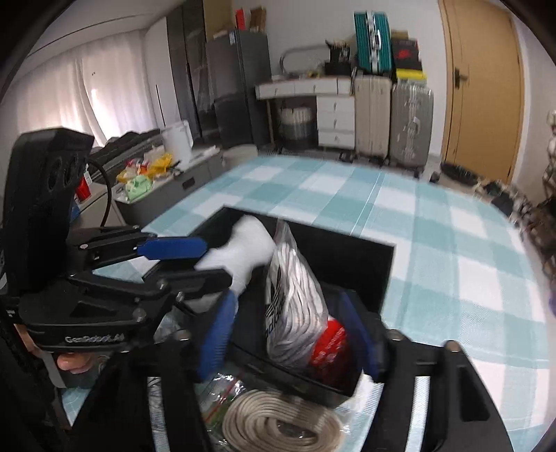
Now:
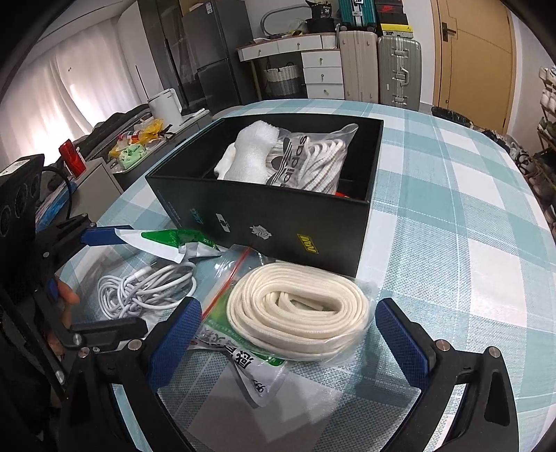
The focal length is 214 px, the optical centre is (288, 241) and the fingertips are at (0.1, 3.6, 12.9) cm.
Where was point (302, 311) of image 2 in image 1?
[287, 437]
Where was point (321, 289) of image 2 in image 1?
[304, 422]
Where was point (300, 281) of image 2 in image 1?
[286, 413]
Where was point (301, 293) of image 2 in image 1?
[287, 422]
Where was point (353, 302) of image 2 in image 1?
[329, 437]
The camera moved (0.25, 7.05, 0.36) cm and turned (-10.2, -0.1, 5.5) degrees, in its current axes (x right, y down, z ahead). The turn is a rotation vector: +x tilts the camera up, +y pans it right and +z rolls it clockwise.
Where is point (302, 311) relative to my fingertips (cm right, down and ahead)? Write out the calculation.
In image 1: (287, 437)
Lens distortion: too large to triangulate
Estimated depth ≈ 11.0 cm
Right of the camera = (x - centre x) × depth / focal length = (302 - 288) × 11.0 / 214 = 0.7 cm
Down from the camera = (y - centre y) × depth / focal length = (311 - 241) × 11.0 / 214 = 3.6 cm
From the fingertips = (right, down, depth) - fingertips = (0.7, 3.6, 11.0) - (0.1, 3.6, 12.9) = (0.6, 0.0, -1.9) cm
Between the fingers? yes
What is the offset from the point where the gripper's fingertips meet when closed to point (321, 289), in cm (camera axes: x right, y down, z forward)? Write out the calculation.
In image 1: (304, 422)
Lens distortion: too large to triangulate
Estimated depth ≈ 11.8 cm
Right of the camera = (x - centre x) × depth / focal length = (321 - 288) × 11.8 / 214 = 1.8 cm
Down from the camera = (y - centre y) × depth / focal length = (289 - 241) × 11.8 / 214 = 2.6 cm
From the fingertips = (right, down, depth) - fingertips = (1.8, 2.6, 11.8) - (0.1, 3.6, 12.9) = (1.7, -1.0, -1.1) cm
Between the fingers? maybe
